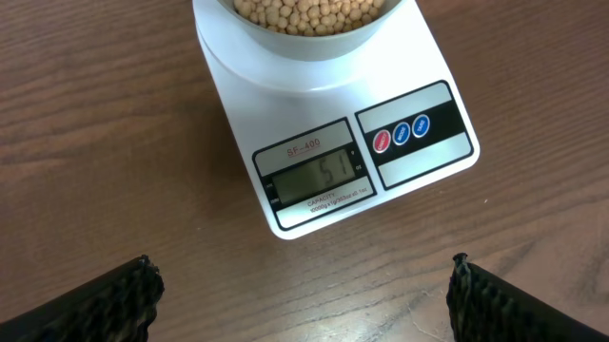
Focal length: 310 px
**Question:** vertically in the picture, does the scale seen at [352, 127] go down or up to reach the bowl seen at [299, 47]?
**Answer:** up

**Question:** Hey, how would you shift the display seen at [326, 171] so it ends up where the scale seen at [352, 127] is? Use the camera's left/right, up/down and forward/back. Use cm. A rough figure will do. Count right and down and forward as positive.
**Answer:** +2, -3, +0

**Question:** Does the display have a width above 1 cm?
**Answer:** yes

